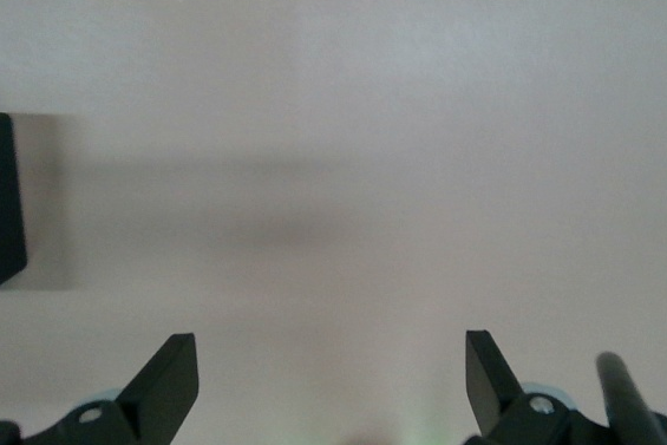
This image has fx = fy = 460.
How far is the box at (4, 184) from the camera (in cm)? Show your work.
Actual size: about 22.5 cm
Edge pixels: (4, 113), (4, 282)
Size in pixels = 282 - 113 = 169 px
Depth = focal length * actual size / size in pixels = 460 * 22.5 / 169 = 61.2 cm
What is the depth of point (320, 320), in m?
0.672
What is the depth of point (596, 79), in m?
0.611
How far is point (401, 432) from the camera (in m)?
0.704
